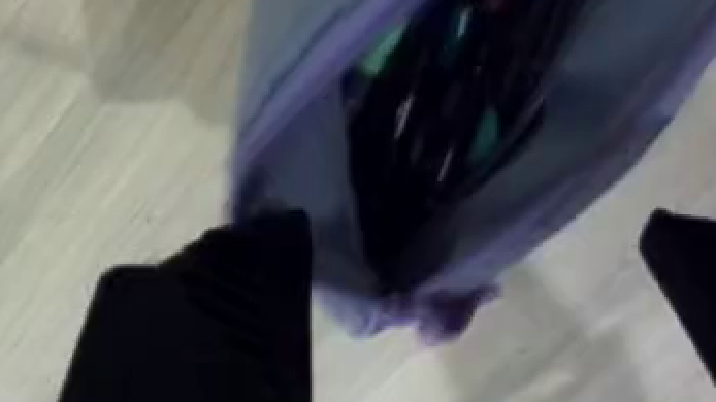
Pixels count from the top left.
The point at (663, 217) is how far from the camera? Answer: 19.5 cm.
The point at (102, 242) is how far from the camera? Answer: 29.6 cm.
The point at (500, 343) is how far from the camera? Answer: 37.6 cm.
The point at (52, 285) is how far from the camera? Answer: 30.3 cm.
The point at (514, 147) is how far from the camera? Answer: 24.9 cm.
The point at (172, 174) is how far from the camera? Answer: 28.6 cm.
